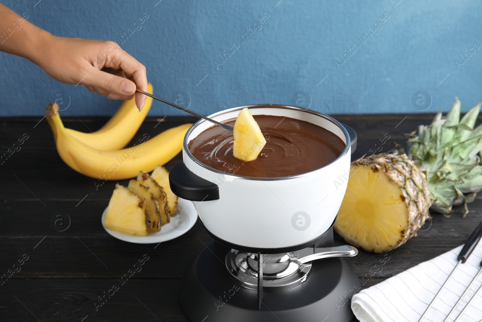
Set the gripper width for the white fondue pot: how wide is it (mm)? 166 mm
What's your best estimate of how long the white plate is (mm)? 115 mm
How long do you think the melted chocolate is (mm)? 164 mm
